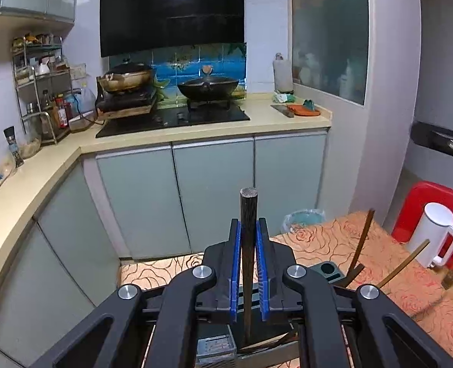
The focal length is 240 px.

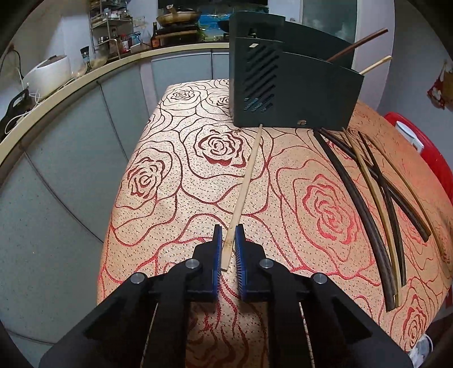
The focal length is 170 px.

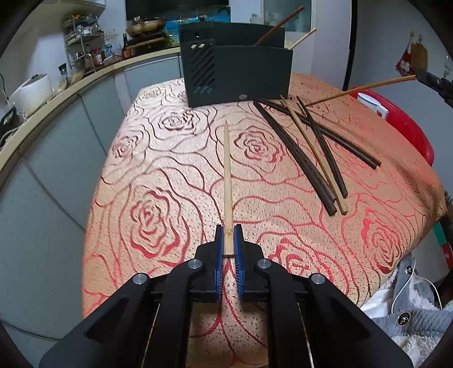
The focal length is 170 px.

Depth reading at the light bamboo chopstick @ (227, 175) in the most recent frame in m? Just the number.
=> 0.174
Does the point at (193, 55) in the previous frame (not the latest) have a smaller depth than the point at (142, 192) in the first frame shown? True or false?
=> True
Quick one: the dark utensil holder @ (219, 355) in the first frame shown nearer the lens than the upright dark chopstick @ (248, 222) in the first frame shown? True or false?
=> False
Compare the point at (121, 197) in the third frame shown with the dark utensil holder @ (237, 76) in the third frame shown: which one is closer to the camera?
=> point at (121, 197) in the third frame shown
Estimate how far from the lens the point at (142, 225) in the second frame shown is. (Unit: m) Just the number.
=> 0.134
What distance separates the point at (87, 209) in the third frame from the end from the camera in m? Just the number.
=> 0.949
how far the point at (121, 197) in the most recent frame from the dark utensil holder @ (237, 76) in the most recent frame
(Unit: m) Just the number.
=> 0.268
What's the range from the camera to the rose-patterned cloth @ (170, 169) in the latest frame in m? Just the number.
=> 0.184
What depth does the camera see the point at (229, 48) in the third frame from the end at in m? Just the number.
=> 1.287
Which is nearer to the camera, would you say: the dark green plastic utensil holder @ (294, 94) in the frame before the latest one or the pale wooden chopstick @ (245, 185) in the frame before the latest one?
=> pale wooden chopstick
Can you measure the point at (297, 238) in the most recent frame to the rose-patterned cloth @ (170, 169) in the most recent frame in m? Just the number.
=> 0.144
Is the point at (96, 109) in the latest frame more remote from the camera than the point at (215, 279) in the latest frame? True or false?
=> True
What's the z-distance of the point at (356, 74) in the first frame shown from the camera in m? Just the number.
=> 0.781
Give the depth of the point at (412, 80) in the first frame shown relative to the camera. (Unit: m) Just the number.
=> 0.701
